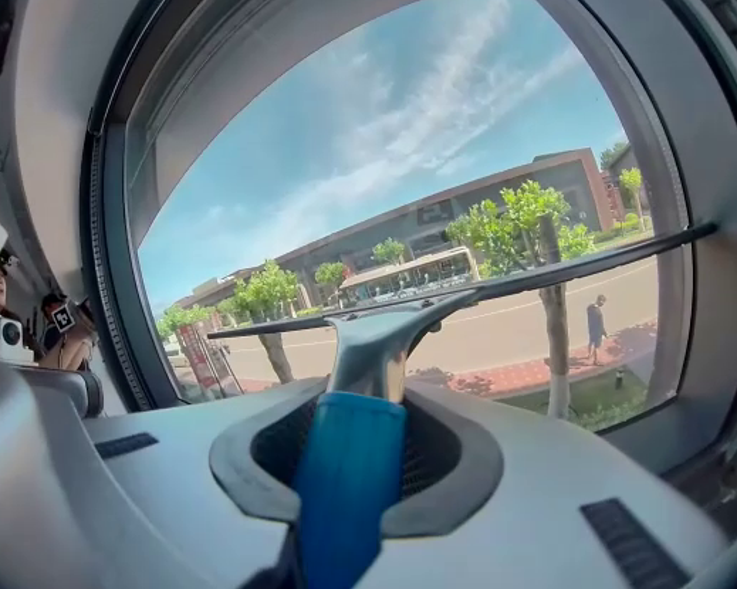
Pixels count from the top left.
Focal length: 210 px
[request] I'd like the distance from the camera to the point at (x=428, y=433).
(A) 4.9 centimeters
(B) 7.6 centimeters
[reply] B
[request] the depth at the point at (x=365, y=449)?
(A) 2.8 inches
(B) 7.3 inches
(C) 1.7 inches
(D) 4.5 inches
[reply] A
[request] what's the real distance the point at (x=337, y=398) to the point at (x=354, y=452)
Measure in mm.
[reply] 22 millimeters
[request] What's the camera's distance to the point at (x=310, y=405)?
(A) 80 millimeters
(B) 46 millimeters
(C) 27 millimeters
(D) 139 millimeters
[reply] A
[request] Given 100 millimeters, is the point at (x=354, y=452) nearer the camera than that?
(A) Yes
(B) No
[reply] A
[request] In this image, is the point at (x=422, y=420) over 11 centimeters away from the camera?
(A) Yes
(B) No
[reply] B
